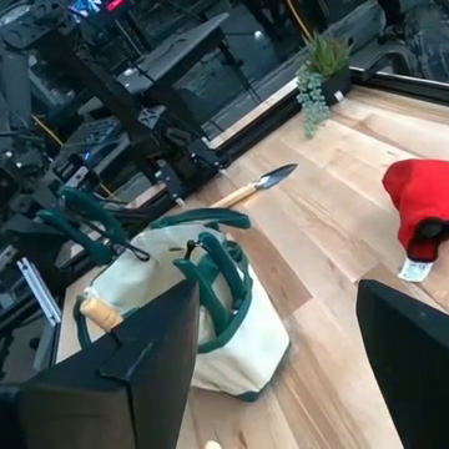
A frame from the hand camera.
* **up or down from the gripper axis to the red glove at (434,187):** down
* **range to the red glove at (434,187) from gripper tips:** 13.4 in
